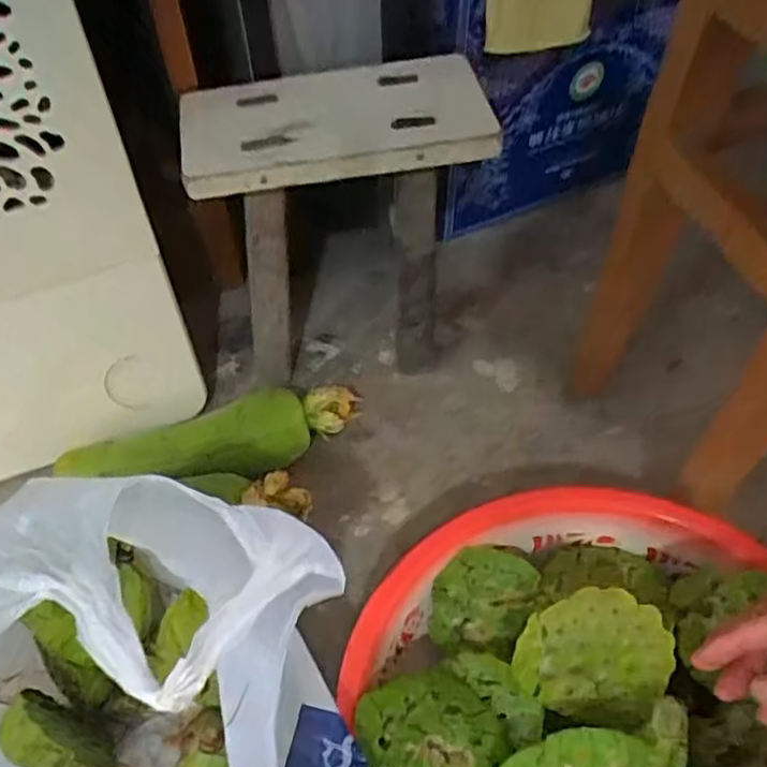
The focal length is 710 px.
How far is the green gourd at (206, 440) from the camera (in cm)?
66.3
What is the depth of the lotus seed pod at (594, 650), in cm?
45.2
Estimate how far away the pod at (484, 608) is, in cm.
53.5
